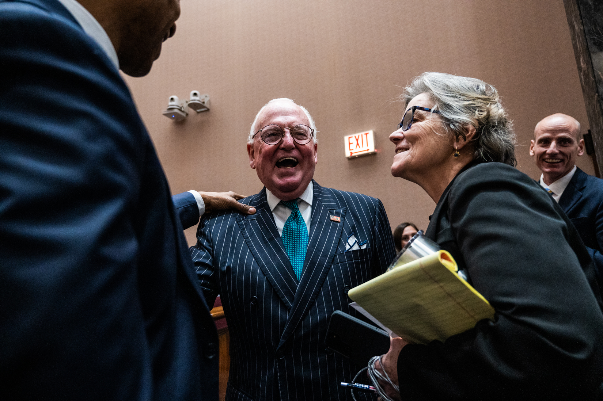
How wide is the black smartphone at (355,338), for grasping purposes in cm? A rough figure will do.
7
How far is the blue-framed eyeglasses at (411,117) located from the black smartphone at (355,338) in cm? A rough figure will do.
46
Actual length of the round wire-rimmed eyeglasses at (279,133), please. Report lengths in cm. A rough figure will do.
16
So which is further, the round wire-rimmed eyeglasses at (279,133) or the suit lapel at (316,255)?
round wire-rimmed eyeglasses
